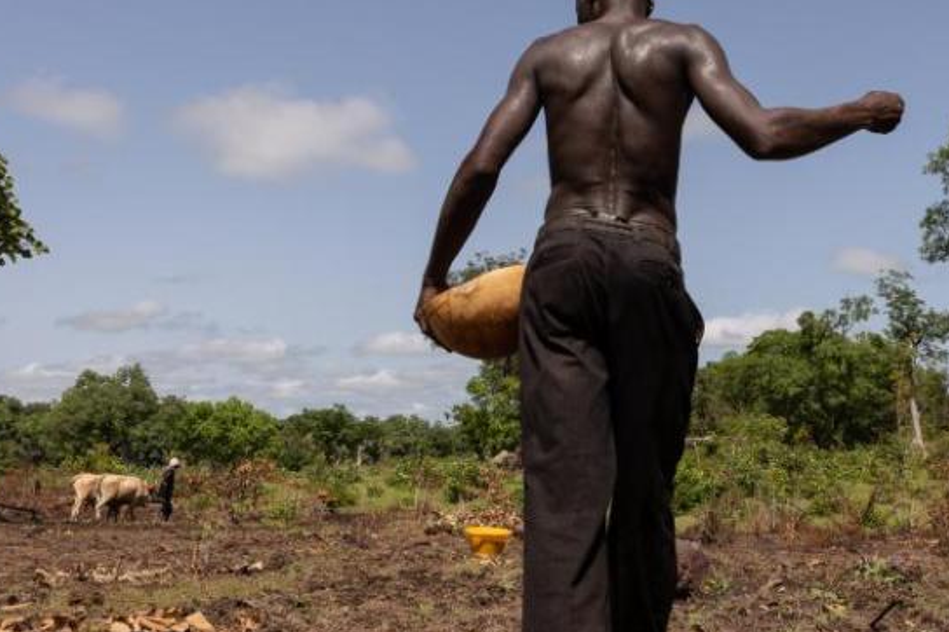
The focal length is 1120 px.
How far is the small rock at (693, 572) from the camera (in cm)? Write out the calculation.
Edge pixels: (688, 539), (688, 597)
Actual size ~ 34.3 cm
Size in pixels = 597 - 539 = 58 px
Distance = focal length * actual size / size in pixels = 1120 * 34.3 / 58 = 662.3 cm
